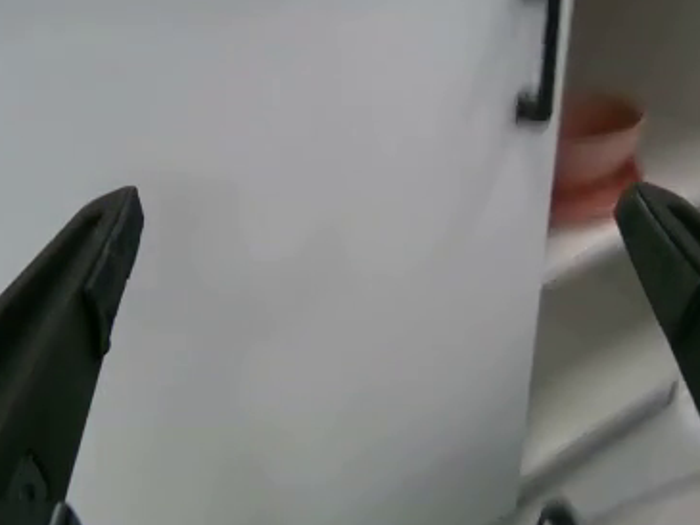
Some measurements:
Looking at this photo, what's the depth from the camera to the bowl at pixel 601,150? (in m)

0.574 m

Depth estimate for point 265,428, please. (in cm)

39.2 cm

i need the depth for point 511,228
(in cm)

42.3 cm

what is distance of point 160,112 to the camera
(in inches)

10.4 in

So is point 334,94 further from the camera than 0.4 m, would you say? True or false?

False

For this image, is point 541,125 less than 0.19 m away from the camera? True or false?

False

